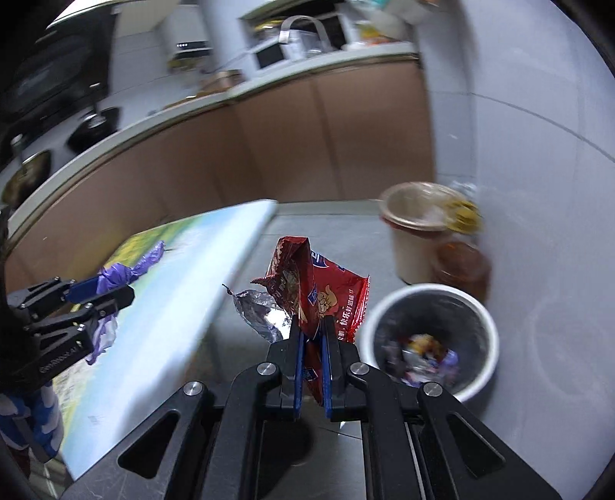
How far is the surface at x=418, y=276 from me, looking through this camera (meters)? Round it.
The depth is 0.71 meters.
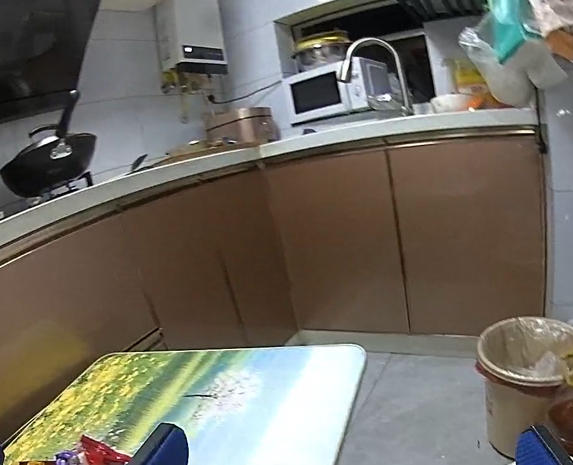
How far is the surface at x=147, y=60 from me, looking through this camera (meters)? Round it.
The depth is 1.60 meters.
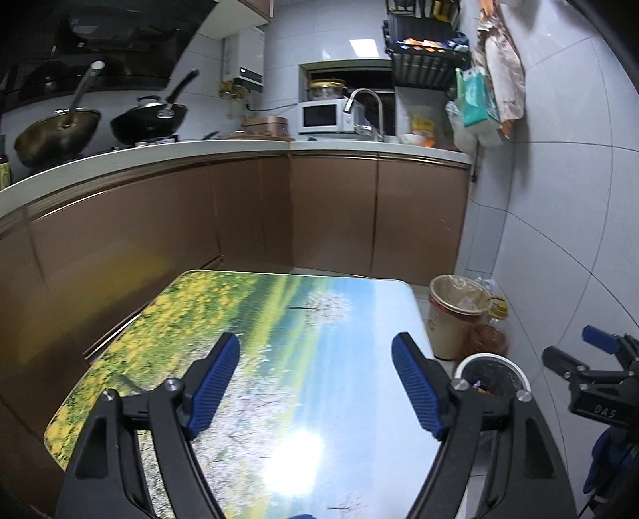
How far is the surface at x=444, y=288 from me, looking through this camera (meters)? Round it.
The depth is 0.94 meters.
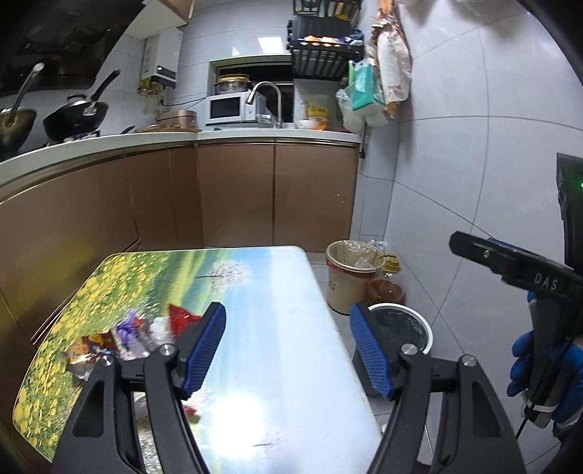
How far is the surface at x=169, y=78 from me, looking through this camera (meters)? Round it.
The depth is 1.16 meters.
